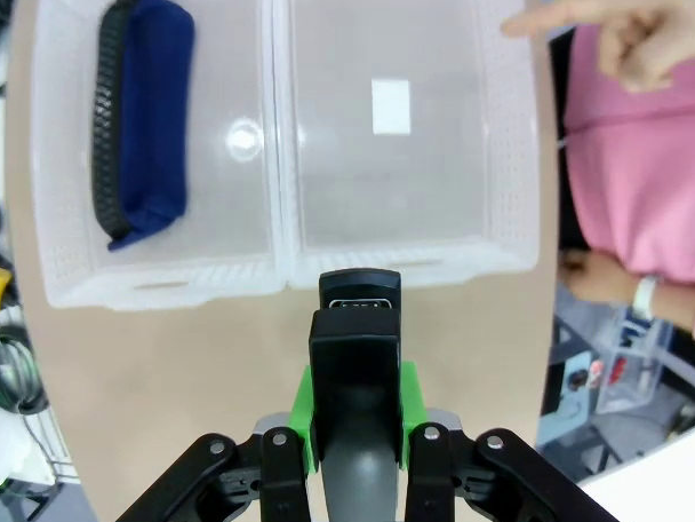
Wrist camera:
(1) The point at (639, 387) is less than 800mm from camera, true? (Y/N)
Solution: N
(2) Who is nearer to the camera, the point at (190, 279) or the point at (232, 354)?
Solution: point at (190, 279)
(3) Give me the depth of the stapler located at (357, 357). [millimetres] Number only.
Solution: 118
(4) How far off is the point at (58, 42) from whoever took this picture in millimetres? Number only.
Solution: 276
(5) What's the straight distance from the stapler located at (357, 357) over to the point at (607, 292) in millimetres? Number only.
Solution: 475
